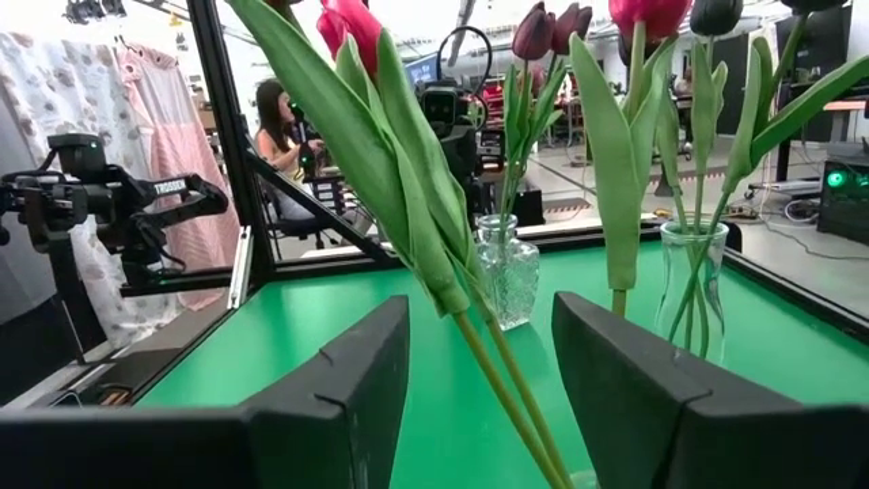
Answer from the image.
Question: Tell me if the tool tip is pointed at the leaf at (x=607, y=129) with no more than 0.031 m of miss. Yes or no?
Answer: no

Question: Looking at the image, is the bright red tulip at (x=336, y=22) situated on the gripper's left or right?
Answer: left

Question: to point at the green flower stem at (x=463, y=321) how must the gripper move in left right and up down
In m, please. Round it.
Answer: left: 0.00 m, down: 0.02 m

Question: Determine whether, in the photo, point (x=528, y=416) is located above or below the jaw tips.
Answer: below

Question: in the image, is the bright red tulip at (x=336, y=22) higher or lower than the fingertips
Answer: higher

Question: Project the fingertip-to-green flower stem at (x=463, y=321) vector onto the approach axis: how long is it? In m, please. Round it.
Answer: around 0.03 m

